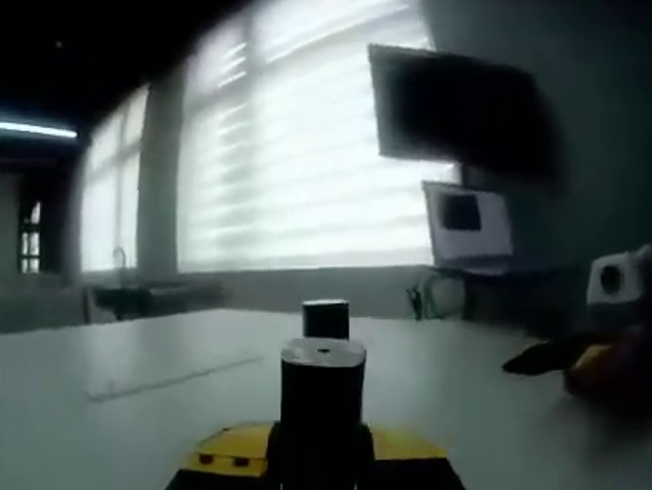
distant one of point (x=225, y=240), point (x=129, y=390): point (x=225, y=240)
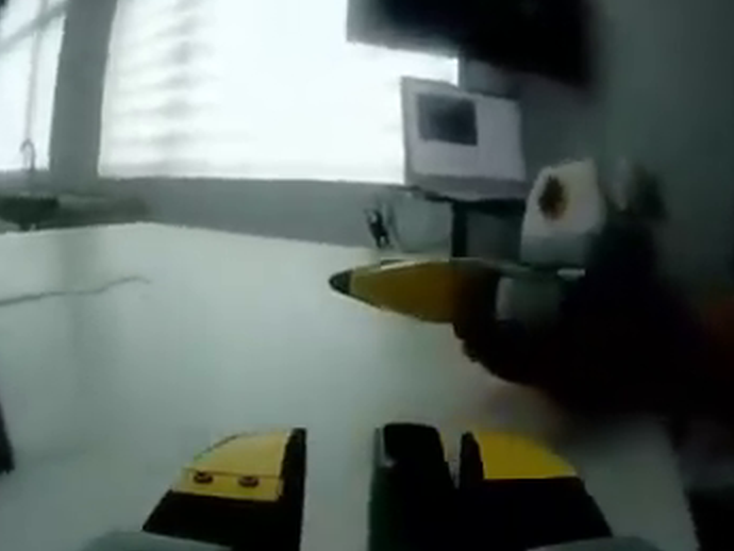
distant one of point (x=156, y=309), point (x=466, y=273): point (x=156, y=309)
